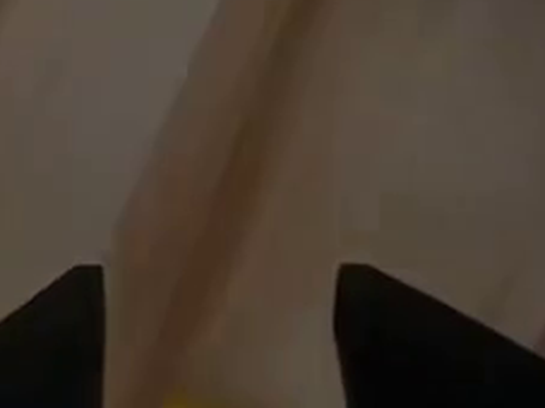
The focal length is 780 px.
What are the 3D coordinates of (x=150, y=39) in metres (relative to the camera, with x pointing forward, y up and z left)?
(0.166, 0.036, 0.027)

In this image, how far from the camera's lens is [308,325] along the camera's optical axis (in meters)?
0.172

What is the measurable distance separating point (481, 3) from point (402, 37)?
0.058ft

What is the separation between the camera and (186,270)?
170 mm

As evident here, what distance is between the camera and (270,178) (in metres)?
0.169

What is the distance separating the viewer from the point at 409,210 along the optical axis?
172 millimetres

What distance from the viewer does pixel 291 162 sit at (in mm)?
169

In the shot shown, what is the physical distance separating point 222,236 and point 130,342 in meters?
0.031

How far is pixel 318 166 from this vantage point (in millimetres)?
170

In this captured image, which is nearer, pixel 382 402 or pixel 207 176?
pixel 382 402

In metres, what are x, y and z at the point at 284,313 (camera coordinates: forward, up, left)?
(0.172, -0.024, -0.002)

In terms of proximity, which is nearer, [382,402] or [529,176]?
[382,402]

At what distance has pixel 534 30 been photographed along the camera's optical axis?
17.1 cm

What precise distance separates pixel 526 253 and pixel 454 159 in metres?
0.025

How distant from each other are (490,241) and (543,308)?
0.018 meters

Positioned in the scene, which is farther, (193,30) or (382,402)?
(193,30)

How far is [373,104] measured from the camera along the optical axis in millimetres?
170

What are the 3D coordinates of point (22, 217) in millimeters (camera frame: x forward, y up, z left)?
(167, -3, 55)

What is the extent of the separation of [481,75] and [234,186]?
5.7 centimetres

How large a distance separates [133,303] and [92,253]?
1.4cm

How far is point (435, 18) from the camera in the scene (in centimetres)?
16.9
